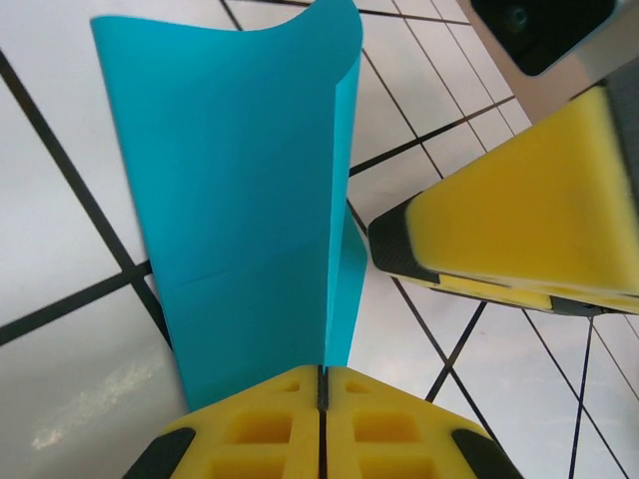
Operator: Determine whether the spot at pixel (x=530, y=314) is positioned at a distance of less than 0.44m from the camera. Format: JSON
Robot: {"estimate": true}
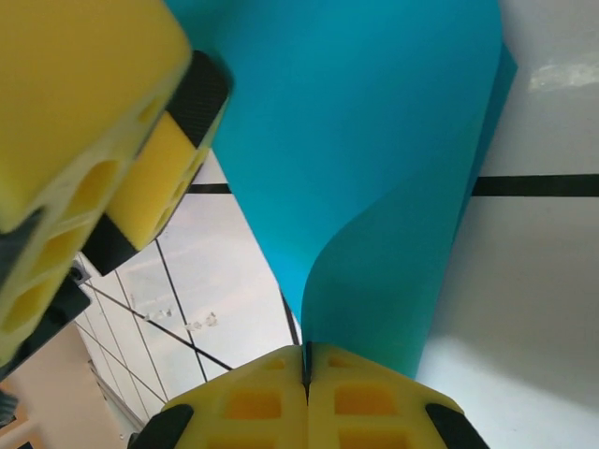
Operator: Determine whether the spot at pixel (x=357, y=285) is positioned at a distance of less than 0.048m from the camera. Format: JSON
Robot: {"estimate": false}
